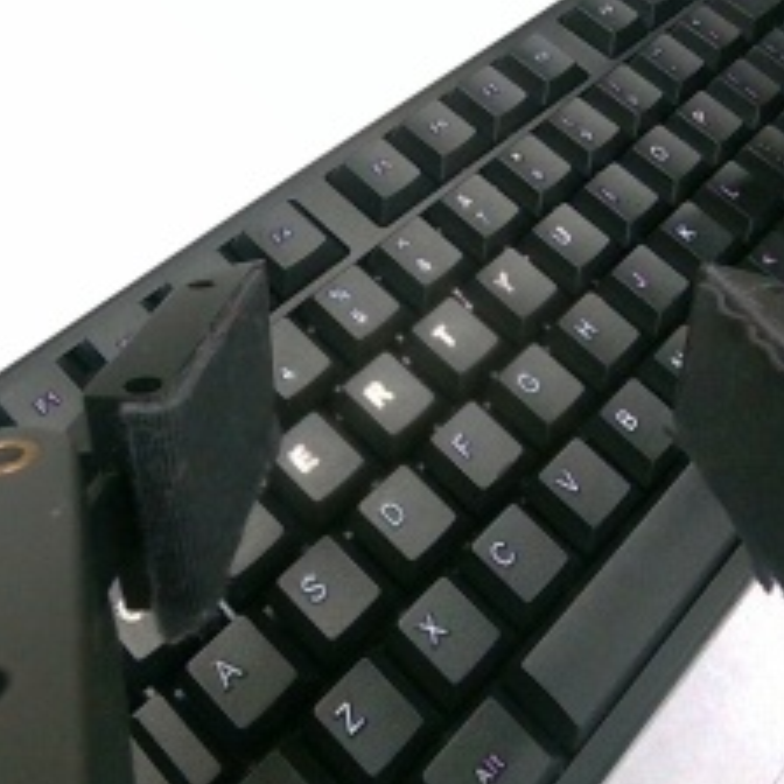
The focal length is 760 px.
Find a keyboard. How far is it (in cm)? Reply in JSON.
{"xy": [491, 579], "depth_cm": 13.3}
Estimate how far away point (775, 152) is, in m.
0.186
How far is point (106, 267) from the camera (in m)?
0.175
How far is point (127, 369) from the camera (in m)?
0.083
